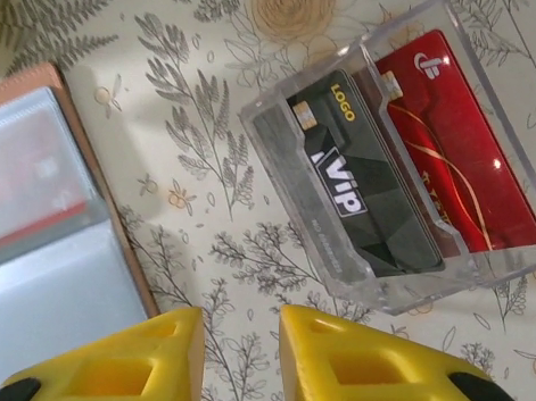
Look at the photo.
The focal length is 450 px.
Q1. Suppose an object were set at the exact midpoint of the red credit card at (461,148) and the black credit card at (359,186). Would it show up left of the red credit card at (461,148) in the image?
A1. yes

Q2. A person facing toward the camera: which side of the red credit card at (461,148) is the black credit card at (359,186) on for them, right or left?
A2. right

